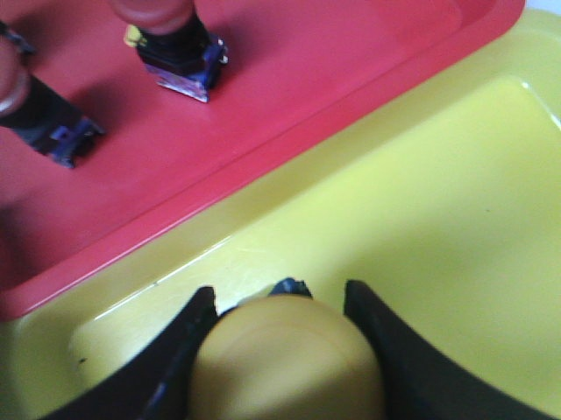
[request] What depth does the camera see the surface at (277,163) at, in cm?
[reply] Estimated at 21.4 centimeters.
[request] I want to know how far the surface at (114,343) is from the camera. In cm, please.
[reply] The surface at (114,343) sits about 22.7 centimeters away.
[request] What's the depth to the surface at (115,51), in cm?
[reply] 27.1 centimeters or so.
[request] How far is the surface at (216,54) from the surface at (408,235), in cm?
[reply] About 14.3 centimeters.
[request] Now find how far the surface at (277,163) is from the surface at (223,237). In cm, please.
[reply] Around 5.4 centimeters, point to point.
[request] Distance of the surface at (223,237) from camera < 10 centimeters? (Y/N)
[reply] N
